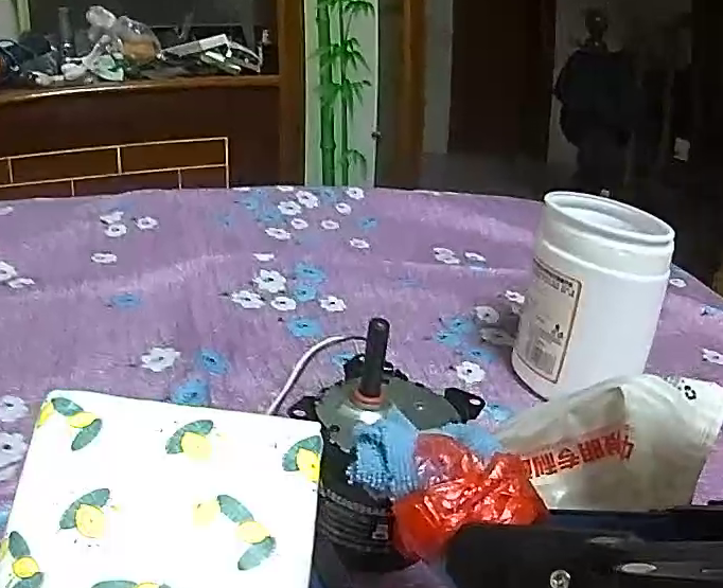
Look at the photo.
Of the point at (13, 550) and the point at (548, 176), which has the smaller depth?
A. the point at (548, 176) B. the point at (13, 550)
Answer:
B. the point at (13, 550)
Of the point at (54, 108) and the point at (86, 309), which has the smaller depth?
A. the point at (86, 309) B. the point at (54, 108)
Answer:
A. the point at (86, 309)
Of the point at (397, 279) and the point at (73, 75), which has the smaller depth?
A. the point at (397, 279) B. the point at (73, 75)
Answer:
A. the point at (397, 279)
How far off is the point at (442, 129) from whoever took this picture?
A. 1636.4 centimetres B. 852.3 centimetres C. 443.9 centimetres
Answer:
C. 443.9 centimetres
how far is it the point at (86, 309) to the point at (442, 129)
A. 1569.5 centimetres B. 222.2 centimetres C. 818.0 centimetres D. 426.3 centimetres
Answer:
D. 426.3 centimetres
